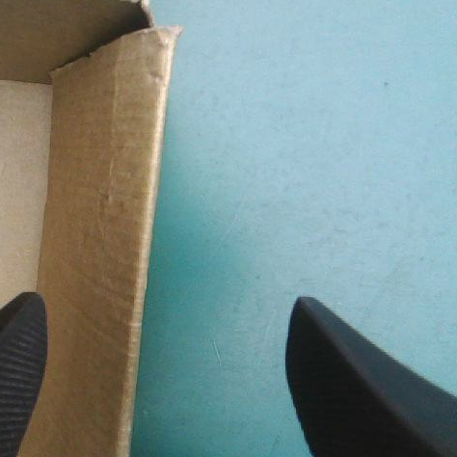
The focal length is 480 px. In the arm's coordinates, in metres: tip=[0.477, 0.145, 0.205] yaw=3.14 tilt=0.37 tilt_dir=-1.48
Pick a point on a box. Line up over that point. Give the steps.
Box: at (10, 110)
Spot straight below the gripper: (172, 269)
Error right in the picture ≈ -0.079 m
Error up in the picture ≈ 0.076 m
Picture right, in the arm's axes = (cos(yaw), sin(yaw)) = (cos(3.14), sin(3.14)) = (-1.000, 0.002)
Picture up, in the arm's axes = (-sin(yaw), cos(yaw)) = (-0.002, -1.000)
Move = error right × picture right + error up × picture up = -0.079 × (-1.000, 0.002) + 0.076 × (-0.002, -1.000) = (0.079, -0.076) m
Goal = tip + move = (0.477, 0.145) + (0.079, -0.076) = (0.556, 0.069) m
Distance to move = √(0.079² + (-0.076)²) = 0.110 m
Lined up to begin with (within 0.02 m)? 0.110 ≥ 0.02, so no
